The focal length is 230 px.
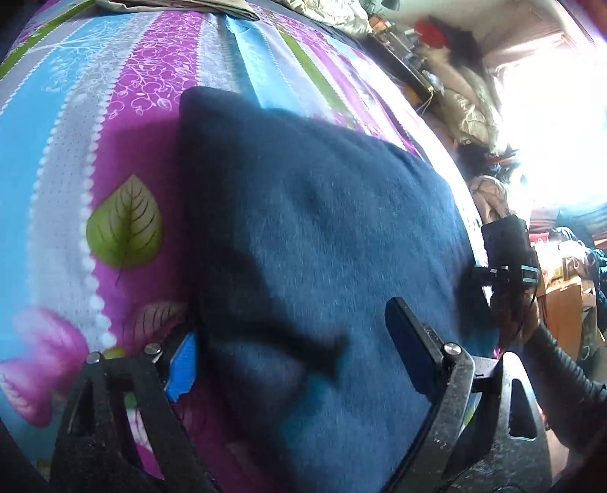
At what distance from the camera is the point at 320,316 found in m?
0.10

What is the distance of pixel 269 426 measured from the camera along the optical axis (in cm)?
7.8

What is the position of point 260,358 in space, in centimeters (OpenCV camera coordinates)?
(-1.7, 4.8, 8.8)

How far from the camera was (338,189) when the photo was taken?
0.436ft

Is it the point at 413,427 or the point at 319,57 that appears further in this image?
the point at 319,57

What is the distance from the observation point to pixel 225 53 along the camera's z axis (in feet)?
0.60

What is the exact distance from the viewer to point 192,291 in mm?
100

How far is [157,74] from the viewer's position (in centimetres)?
12.5

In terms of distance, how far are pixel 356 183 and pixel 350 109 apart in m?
0.21

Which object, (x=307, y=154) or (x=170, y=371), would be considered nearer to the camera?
(x=170, y=371)

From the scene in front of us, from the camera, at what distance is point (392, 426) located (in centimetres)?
9.8

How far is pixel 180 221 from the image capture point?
10.7 cm

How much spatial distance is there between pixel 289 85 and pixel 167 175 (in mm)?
191

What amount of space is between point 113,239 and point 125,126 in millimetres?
77

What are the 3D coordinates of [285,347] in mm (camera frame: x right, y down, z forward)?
(-7, 46, 94)

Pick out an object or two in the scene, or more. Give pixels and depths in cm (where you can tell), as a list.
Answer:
- bright window (550, 114)
- flowered bedsheet (125, 124): 10.1 cm

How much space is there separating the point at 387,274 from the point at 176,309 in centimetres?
12.0

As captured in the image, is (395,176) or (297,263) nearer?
(297,263)
